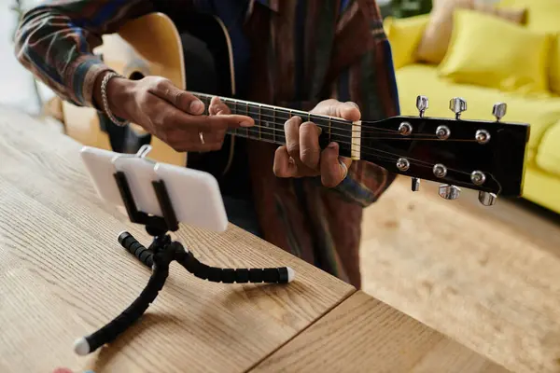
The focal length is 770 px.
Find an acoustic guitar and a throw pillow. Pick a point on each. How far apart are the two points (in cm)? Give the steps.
Acoustic guitar: pixel (357, 140), depth ~ 127.2 cm
Throw pillow: pixel (497, 54), depth ~ 326.0 cm
Difference across the image ~ 92.3 cm
Depth difference = 326.0 - 127.2 = 198.8 cm
Distance = sqrt(difference across the image**2 + depth difference**2) = sqrt(92.3**2 + 198.8**2) = 219.2 cm
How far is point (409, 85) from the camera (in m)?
3.454
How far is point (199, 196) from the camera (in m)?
1.040
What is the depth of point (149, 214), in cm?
110.3
